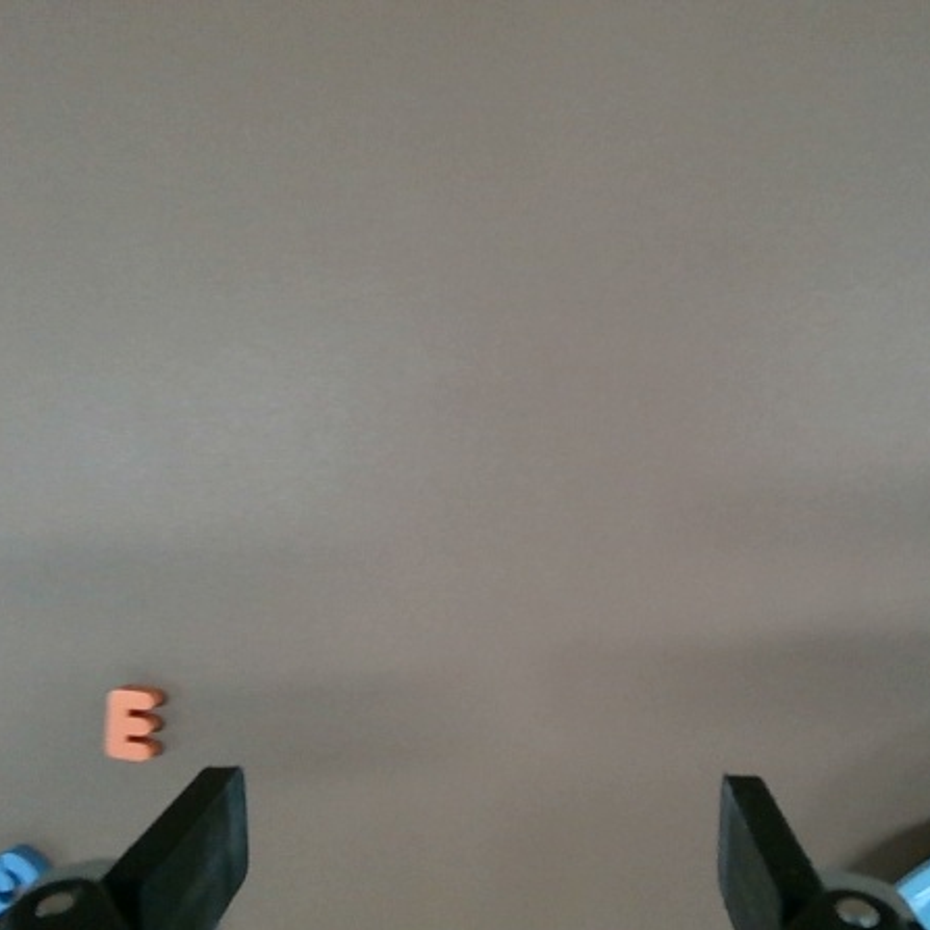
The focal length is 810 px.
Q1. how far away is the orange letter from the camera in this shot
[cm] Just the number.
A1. 35.7

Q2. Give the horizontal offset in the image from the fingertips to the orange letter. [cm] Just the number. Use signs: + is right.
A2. -17.1

